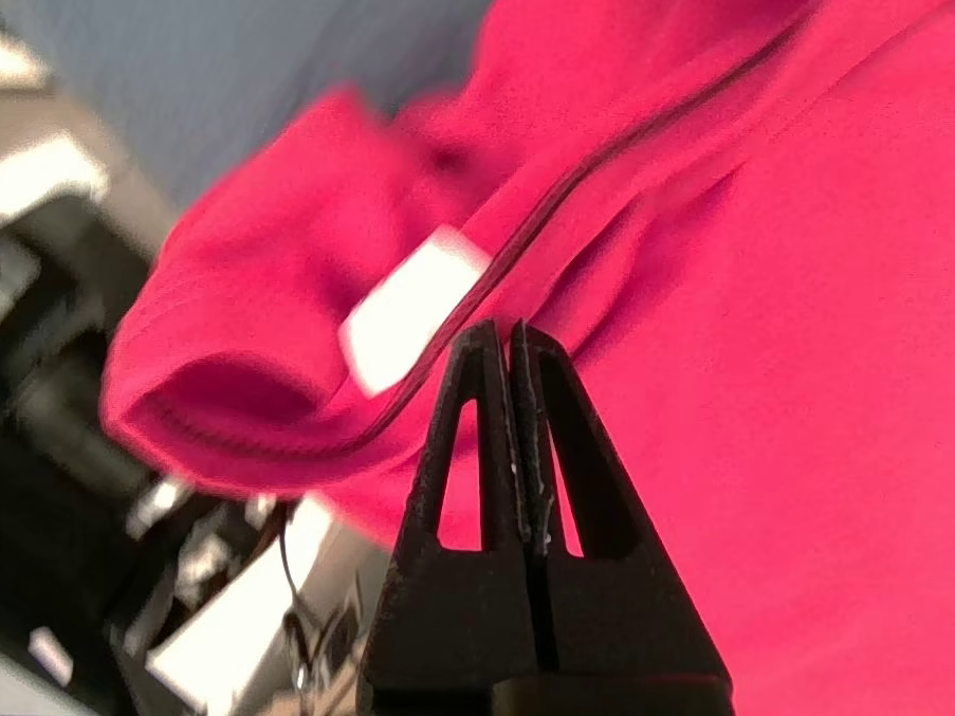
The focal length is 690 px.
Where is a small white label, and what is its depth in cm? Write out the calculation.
Pixel: (410, 312)
Edge pixels: (353, 376), (462, 234)
Size in pixels = √((462 - 353)² + (376 - 234)²) = 179 px
Physical size ≈ 3.6 cm
Distance from the camera = focal length · physical size / size in pixels = 690 · 3.6 / 179 = 13.9 cm
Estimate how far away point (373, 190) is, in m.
0.131
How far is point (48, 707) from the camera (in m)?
0.258
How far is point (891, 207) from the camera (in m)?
0.136
